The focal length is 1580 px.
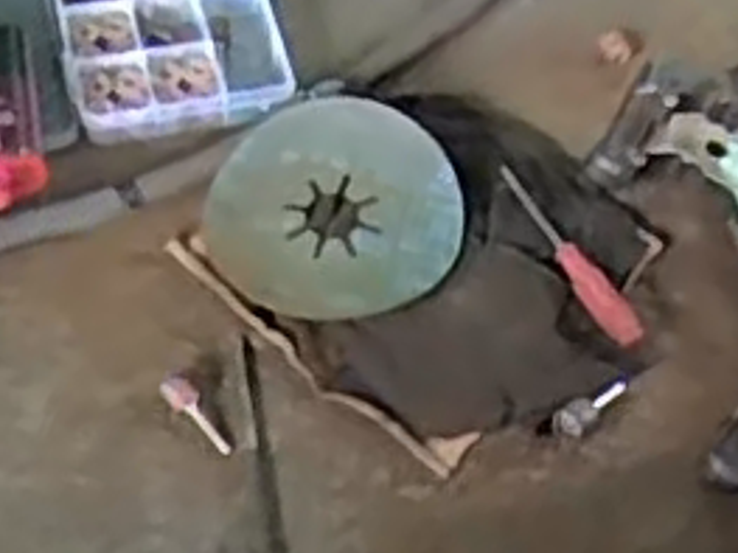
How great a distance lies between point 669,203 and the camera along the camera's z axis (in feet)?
2.334

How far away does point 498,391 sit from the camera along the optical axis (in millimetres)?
647

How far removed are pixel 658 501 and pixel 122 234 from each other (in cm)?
25.8

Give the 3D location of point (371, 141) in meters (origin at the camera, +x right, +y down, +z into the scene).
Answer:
(0.001, -0.059, 0.702)

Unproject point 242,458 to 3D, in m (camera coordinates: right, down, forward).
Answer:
(-0.050, 0.073, 0.632)

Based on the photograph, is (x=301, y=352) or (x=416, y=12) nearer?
(x=301, y=352)

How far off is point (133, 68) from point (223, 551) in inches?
9.42

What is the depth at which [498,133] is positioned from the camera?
0.736m

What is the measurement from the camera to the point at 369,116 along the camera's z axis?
706 mm

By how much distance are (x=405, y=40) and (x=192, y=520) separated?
26.5cm

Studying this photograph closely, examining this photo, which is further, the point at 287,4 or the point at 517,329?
the point at 287,4

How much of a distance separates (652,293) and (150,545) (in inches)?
9.50

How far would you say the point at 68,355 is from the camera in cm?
65.8

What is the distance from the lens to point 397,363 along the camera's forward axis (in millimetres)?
653

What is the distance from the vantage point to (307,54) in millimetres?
764

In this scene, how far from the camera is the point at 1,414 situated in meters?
0.638

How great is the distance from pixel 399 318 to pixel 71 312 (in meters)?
0.138

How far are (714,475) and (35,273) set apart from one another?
0.969ft

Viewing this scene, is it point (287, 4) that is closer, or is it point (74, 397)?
point (74, 397)

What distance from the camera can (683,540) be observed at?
2.041 feet

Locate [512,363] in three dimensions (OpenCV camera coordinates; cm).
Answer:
(5.9, 3.6, 65.1)
